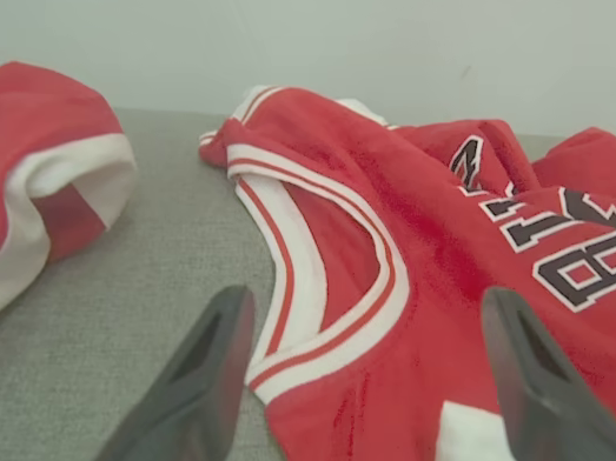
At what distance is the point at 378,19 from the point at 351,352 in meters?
0.45

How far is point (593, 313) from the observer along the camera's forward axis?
0.22 metres

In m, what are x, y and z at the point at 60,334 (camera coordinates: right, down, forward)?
(-0.093, 0.040, 0.223)

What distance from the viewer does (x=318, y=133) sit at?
30.6 cm

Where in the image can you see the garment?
(536, 287)

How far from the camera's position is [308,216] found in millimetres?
278

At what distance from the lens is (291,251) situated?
0.856ft

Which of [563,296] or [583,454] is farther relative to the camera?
[563,296]

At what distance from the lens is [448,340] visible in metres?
0.22

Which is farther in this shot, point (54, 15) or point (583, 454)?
point (54, 15)

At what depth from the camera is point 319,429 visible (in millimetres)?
185

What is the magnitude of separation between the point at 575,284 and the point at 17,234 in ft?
0.70

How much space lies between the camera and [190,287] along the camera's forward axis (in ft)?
0.81

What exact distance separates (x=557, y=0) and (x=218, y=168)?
44.3 cm

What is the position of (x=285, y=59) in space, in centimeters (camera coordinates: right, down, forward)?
(-2.2, -17.3, 58.9)

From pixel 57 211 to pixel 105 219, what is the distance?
0.02 metres

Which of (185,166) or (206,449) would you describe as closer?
(206,449)

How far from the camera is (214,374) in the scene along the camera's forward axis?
85 mm
